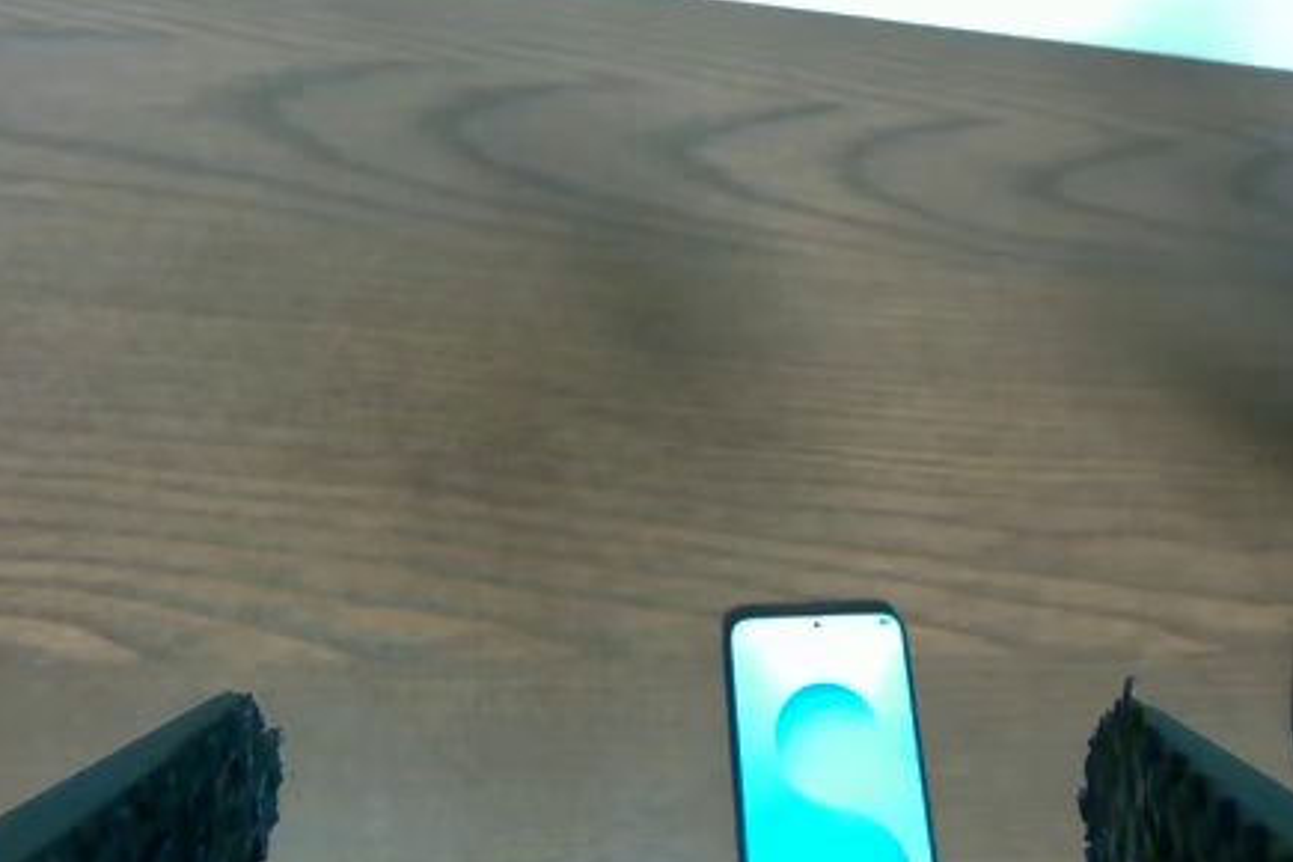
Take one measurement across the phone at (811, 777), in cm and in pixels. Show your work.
Real span ~ 7.5 cm
Endpoints: (736, 783), (923, 769)
Span in pixels = sqrt((923 - 736)**2 + (783 - 769)**2) = 188 px
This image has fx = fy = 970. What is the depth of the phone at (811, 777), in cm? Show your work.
Depth = focal length * real span / span in pixels = 970 * 7.5 / 188 = 38.7 cm
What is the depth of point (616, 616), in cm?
39.1
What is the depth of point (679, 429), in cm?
42.8
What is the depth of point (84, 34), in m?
0.45
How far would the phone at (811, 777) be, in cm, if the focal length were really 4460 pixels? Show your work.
Depth = focal length * real span / span in pixels = 4460 * 7.5 / 188 = 177.9 cm
